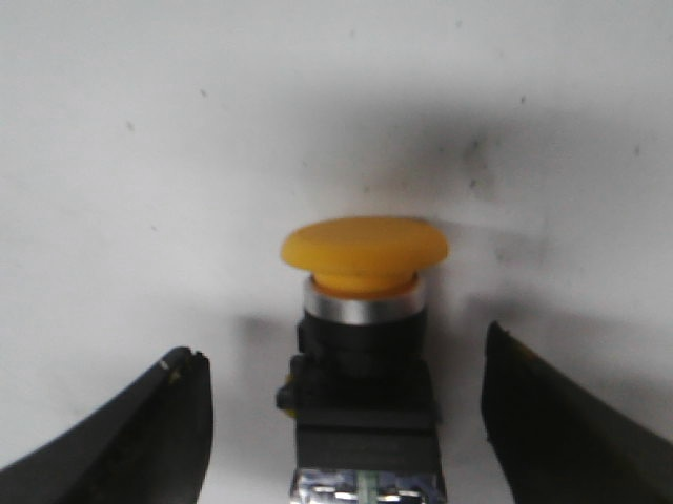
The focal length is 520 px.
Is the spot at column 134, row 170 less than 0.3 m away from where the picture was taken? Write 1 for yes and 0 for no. 1
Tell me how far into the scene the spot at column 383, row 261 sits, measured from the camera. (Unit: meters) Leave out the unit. 0.111
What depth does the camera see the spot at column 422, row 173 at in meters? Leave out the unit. 0.135
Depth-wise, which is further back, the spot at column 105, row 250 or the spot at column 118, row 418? spot at column 105, row 250
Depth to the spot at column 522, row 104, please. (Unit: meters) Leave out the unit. 0.129
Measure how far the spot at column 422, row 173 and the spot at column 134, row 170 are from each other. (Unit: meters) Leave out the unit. 0.078
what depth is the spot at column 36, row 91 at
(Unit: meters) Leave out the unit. 0.142
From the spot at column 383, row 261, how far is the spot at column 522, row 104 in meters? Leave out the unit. 0.055
